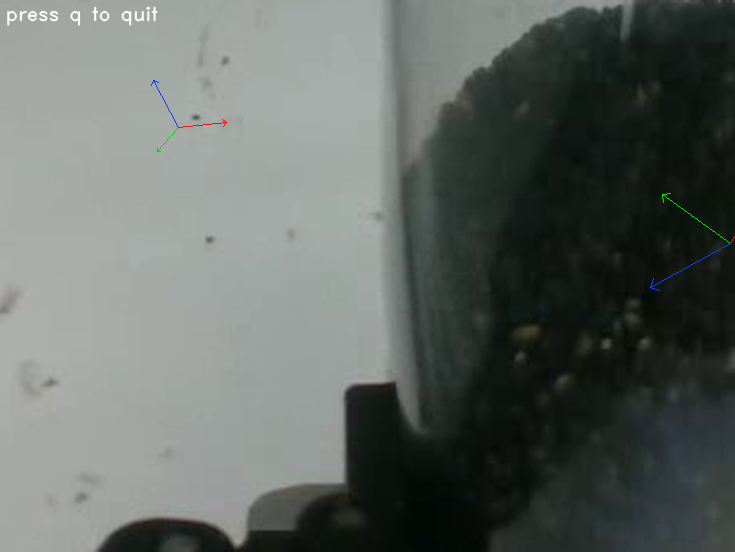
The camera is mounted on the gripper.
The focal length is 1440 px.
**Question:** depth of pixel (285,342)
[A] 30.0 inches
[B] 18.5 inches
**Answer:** B

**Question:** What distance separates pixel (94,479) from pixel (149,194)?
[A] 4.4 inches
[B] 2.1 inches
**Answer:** A

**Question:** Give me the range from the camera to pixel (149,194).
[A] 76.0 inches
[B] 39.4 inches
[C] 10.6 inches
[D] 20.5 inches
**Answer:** D

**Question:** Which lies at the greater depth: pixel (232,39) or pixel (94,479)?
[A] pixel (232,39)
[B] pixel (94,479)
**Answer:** A

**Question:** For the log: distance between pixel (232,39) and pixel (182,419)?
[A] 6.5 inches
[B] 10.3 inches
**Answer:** A

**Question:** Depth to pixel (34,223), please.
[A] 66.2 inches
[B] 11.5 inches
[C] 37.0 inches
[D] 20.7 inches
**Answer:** D

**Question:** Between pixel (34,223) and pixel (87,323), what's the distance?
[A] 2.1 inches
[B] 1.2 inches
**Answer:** A

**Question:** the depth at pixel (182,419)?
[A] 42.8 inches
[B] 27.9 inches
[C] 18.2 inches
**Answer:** C

